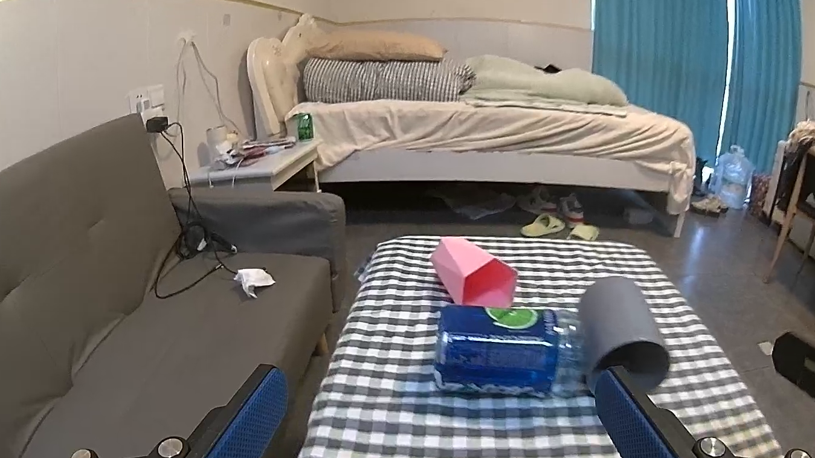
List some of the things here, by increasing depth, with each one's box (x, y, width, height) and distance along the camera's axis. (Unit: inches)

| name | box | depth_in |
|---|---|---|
| blue plastic bottle | [434, 305, 148, 91] | 10.0 |
| gray cylindrical cup | [579, 276, 90, 116] | 10.3 |
| crumpled white tissue | [234, 268, 41, 30] | 29.4 |
| white nightstand | [189, 140, 131, 52] | 42.6 |
| green can | [297, 112, 17, 29] | 54.3 |
| white bed | [248, 39, 447, 198] | 59.3 |
| yellow slipper | [567, 223, 32, 18] | 65.7 |
| yellow slipper | [521, 213, 44, 24] | 69.4 |
| blue plastic bottle | [714, 145, 39, 64] | 84.5 |

